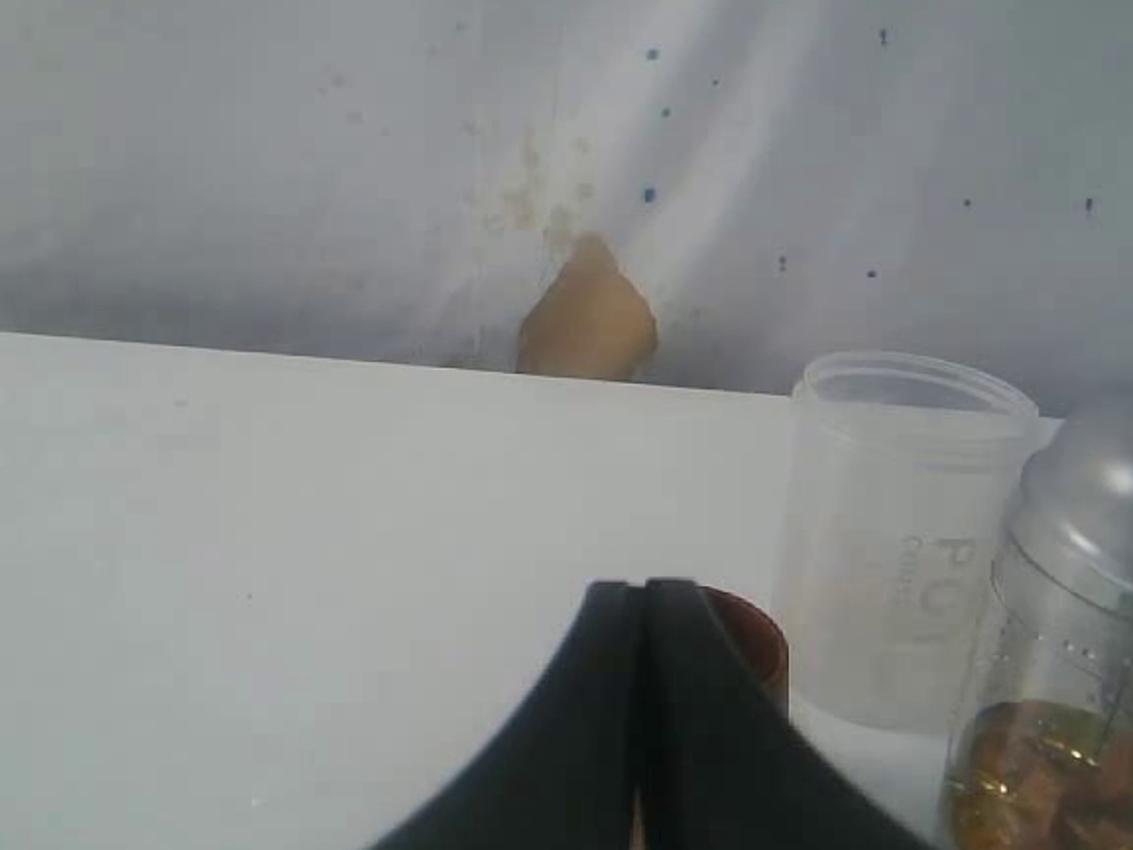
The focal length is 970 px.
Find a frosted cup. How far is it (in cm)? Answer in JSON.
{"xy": [911, 449], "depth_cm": 37.7}
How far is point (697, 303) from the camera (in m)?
0.80
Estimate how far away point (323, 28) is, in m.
0.72
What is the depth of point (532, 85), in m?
0.73
